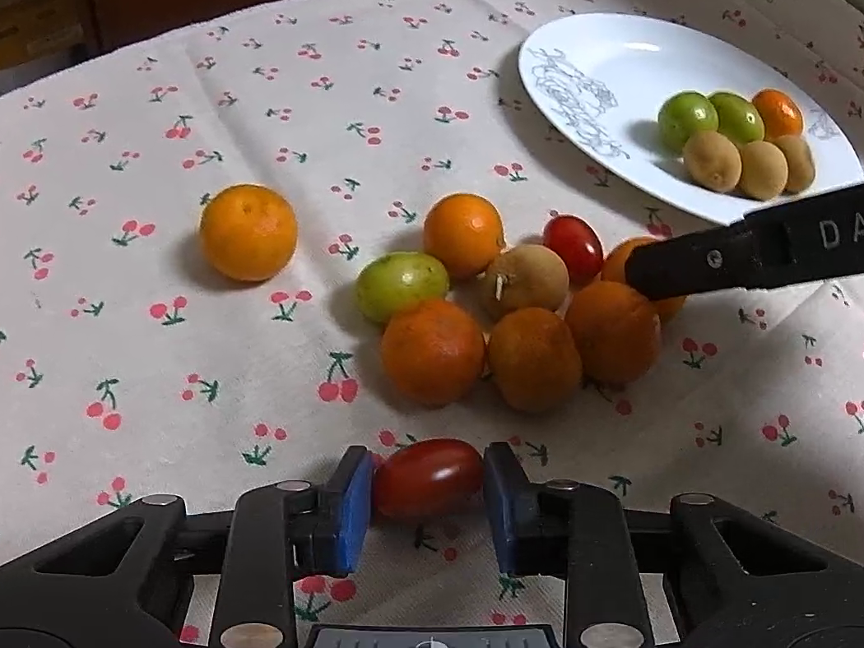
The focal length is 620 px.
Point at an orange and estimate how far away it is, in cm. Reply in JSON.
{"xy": [247, 224], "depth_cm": 19.7}
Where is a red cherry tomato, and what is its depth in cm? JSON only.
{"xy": [566, 235], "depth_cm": 22.3}
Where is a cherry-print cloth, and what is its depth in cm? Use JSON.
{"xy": [36, 358], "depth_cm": 18.3}
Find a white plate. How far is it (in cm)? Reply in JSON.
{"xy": [598, 75], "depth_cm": 32.0}
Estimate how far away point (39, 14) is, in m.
0.414
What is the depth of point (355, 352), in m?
0.199
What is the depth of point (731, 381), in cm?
20.5
